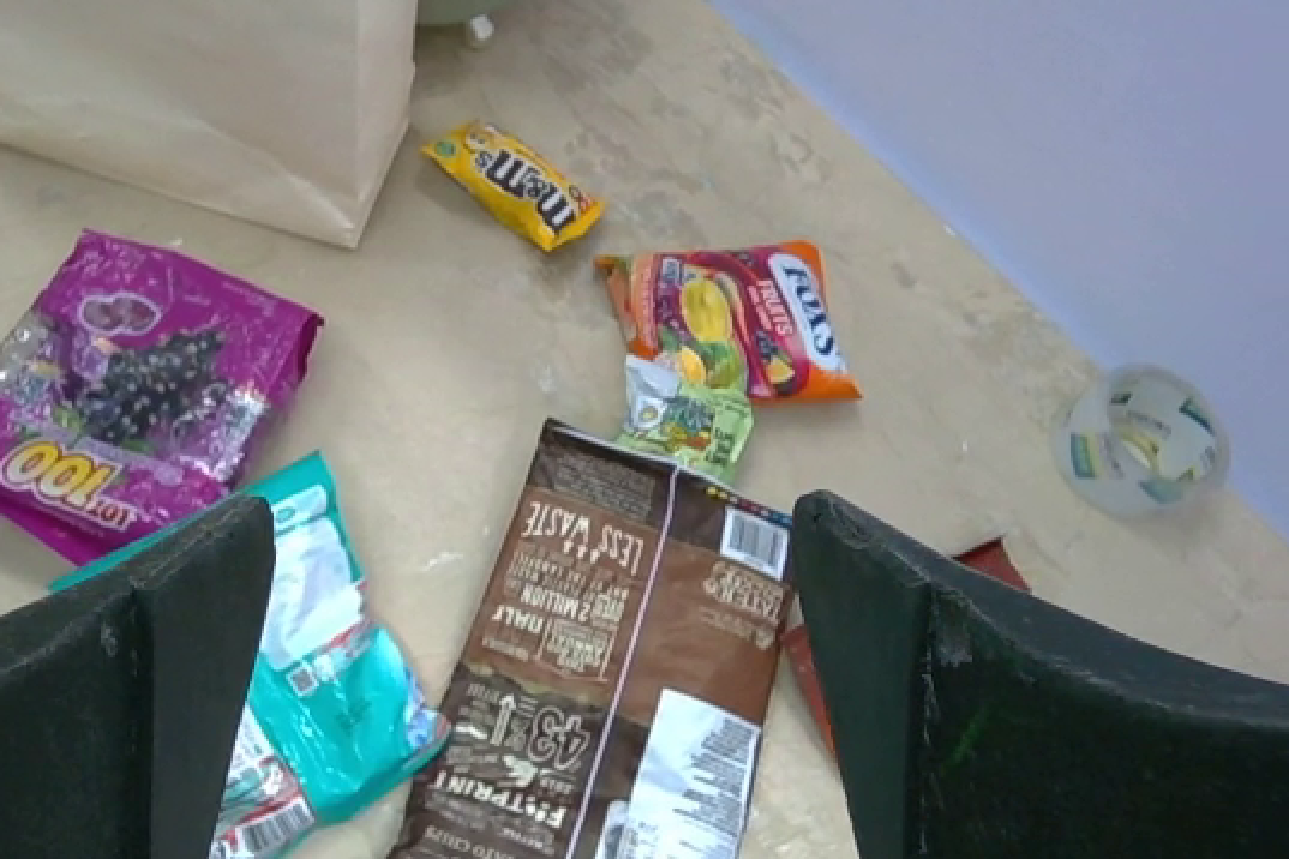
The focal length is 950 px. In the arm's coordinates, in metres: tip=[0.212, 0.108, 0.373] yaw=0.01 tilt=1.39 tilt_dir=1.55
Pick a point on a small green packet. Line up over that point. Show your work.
Small green packet: pixel (692, 423)
Going straight down, the gripper lands at: (417, 784)
Error right in the image ≈ 0.147 m
Error up in the image ≈ 0.198 m
Image right, in the arm's axes = (cos(yaw), sin(yaw)) = (cos(0.01), sin(0.01)) = (1.000, 0.010)
Image up, in the arm's axes = (-sin(yaw), cos(yaw)) = (-0.010, 1.000)
Move = error right * image right + error up * image up = 0.147 * (1.000, 0.010) + 0.198 * (-0.010, 1.000) = (0.145, 0.199) m
Target = tip + move = (0.212, 0.108) + (0.145, 0.199) = (0.357, 0.307) m
Distance to move = sqrt(0.145^2 + 0.199^2) = 0.246 m
Lined up before the move (within 0.02 m)? 0.246 >= 0.02, so no
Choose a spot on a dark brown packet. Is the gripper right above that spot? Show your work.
Dark brown packet: pixel (627, 627)
Going straight down, the gripper lands at: (417, 784)
Error right in the image ≈ 0.105 m
Error up in the image ≈ 0.077 m
Image right, in the arm's axes = (cos(yaw), sin(yaw)) = (cos(0.01), sin(0.01)) = (1.000, 0.010)
Image up, in the arm's axes = (-sin(yaw), cos(yaw)) = (-0.010, 1.000)
Move = error right * image right + error up * image up = 0.105 * (1.000, 0.010) + 0.077 * (-0.010, 1.000) = (0.104, 0.078) m
Target = tip + move = (0.212, 0.108) + (0.104, 0.078) = (0.316, 0.186) m
Distance to move = sqrt(0.104^2 + 0.078^2) = 0.130 m
Lined up (within 0.02 m)? 0.130 >= 0.02, so no
